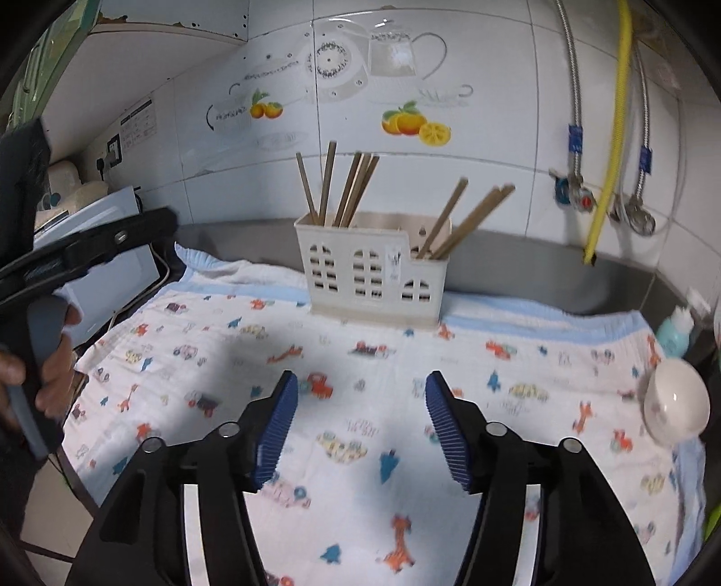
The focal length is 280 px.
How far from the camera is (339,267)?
0.352 meters

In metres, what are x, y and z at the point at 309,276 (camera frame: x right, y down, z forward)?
(-0.070, -0.041, 0.384)

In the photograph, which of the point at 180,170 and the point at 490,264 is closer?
the point at 490,264

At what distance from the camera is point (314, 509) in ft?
0.622

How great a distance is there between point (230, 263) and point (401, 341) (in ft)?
1.210

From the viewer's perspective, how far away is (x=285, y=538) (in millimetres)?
164

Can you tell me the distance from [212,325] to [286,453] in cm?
26.3

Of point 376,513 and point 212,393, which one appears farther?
point 212,393

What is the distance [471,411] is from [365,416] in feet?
0.659

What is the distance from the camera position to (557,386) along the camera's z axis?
27.1 cm

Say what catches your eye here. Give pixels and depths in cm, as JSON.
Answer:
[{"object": "printed cloth", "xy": [225, 356], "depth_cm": 34.6}, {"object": "utensil holder", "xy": [372, 271], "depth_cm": 34.1}, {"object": "tiled wall", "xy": [496, 113], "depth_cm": 28.5}]

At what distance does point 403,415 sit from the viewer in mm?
269

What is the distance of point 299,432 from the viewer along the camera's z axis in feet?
0.841

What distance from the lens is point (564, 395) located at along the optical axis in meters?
0.257

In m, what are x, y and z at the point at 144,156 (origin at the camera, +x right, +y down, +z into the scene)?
(-0.526, -0.367, 0.449)

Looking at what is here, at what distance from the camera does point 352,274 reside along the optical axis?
1.156ft

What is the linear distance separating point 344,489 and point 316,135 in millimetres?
463
